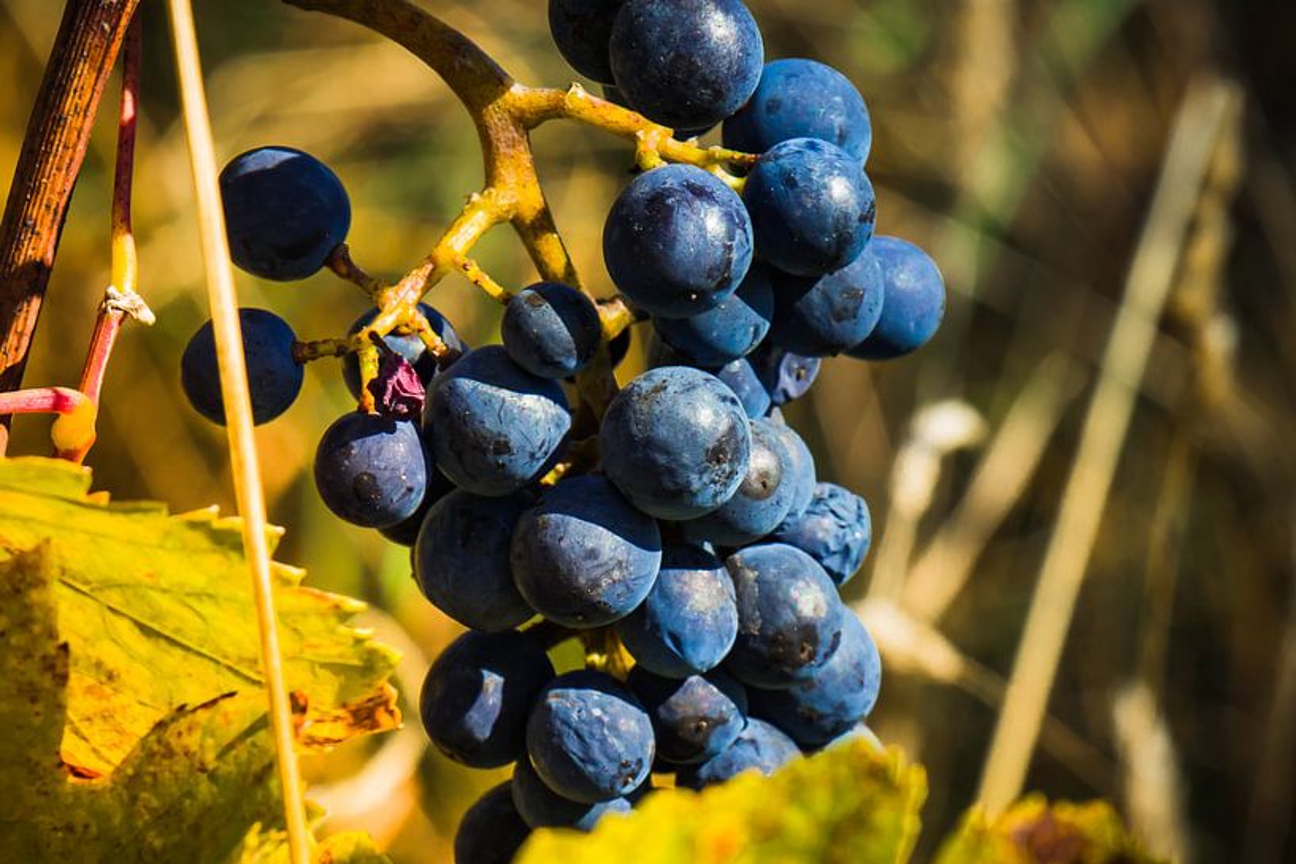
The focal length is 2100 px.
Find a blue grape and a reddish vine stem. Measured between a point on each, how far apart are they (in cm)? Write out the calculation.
Blue grape: at (678, 241), depth ≈ 19.5 cm
Reddish vine stem: at (119, 222), depth ≈ 20.2 cm
Gap in the image plane ≈ 5.4 cm
Depth gap = 20.2 − 19.5 = 0.7 cm
Distance = √(gap in the image plane² + depth gap²) = √(5.4² + 0.7²) = 5.4 cm
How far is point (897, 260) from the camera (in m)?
0.227
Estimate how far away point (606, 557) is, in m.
0.197
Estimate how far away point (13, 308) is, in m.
0.194
